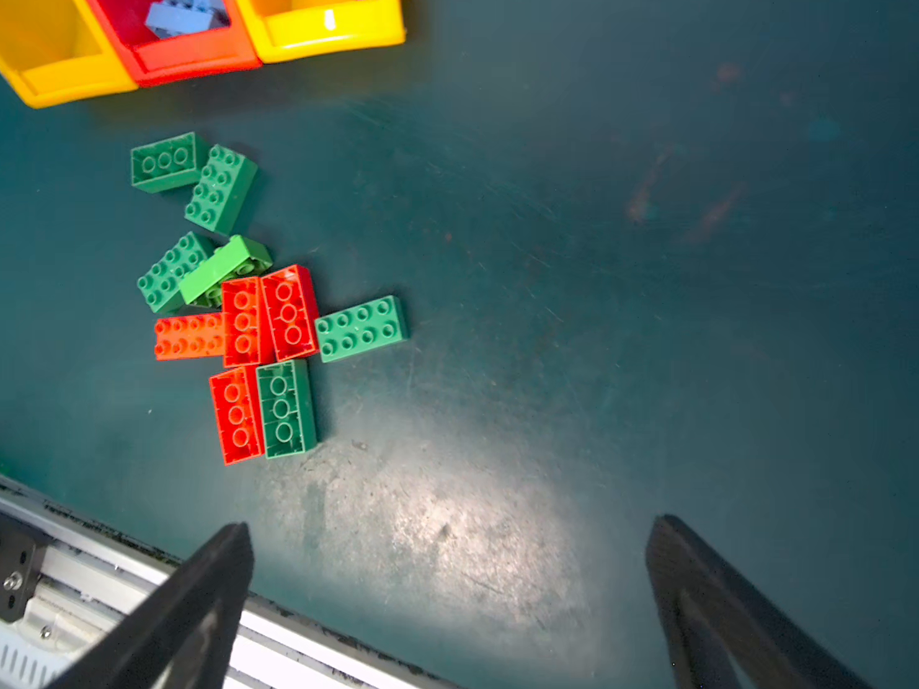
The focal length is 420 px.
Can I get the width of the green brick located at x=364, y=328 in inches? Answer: Approx. 1.2 inches.
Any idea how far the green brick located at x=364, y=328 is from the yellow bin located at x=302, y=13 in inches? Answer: Approx. 8.9 inches.
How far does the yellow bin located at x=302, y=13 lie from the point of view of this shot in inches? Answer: Approx. 12.3 inches.
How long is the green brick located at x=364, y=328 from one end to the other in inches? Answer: Approx. 2.6 inches.
